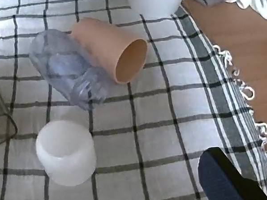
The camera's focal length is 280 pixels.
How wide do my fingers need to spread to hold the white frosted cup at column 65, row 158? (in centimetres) 6.1 centimetres wide.
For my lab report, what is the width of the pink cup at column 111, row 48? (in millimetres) 63 millimetres wide.
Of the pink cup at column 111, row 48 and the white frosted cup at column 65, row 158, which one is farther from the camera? I think the pink cup.
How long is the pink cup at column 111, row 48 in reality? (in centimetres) Roughly 11.5 centimetres at its longest.
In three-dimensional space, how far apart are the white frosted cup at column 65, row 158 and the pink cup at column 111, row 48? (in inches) Estimated: 6.4 inches.
